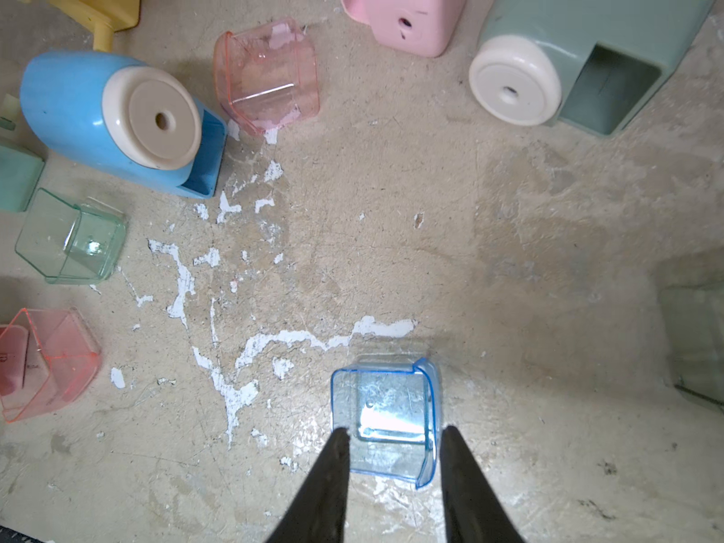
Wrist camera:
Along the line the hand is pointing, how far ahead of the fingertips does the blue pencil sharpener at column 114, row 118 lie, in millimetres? About 101 mm
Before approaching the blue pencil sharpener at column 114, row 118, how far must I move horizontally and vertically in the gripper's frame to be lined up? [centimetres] Left 13.7 cm and up 8.3 cm
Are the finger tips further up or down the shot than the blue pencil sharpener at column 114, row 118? Down
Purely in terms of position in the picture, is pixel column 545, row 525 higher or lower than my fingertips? Lower
